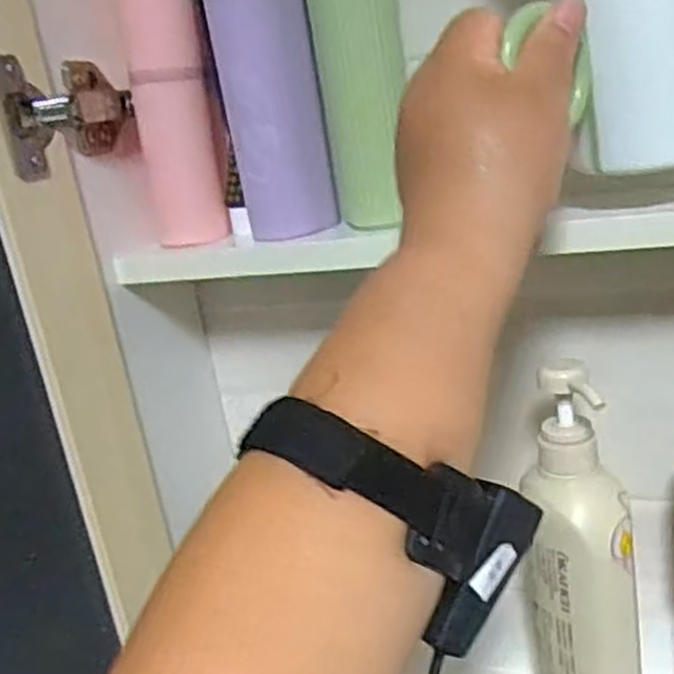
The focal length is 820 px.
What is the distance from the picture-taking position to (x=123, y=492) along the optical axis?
518 mm

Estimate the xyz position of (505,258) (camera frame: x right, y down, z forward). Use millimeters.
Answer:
(65, -30, 311)

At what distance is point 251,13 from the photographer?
460mm

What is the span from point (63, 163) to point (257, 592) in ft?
1.069

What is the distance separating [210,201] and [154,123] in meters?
0.057

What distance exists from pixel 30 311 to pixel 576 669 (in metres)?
0.378

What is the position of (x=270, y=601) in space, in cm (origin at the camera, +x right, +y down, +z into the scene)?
(-2.0, 7.9, 24.6)

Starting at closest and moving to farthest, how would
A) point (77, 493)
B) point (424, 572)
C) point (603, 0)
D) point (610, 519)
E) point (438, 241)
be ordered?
point (424, 572) < point (438, 241) < point (603, 0) < point (610, 519) < point (77, 493)

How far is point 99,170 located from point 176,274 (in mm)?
77

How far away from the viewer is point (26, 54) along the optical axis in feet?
1.524

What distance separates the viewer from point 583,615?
46.4 cm

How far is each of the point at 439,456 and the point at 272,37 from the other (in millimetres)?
288

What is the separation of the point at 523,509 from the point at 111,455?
0.918 feet

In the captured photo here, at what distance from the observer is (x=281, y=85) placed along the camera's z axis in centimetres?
47.6

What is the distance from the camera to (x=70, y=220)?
1.614ft

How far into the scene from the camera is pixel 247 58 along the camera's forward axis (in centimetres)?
46.6

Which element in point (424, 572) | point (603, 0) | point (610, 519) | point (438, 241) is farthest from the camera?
point (610, 519)

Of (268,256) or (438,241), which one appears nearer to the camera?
(438,241)

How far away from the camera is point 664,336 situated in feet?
1.639

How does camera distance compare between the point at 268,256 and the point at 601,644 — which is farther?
the point at 268,256

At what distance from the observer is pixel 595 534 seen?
44.6 cm

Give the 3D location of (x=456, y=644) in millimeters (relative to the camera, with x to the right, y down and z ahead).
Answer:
(47, 122, 319)

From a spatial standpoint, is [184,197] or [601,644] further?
[184,197]
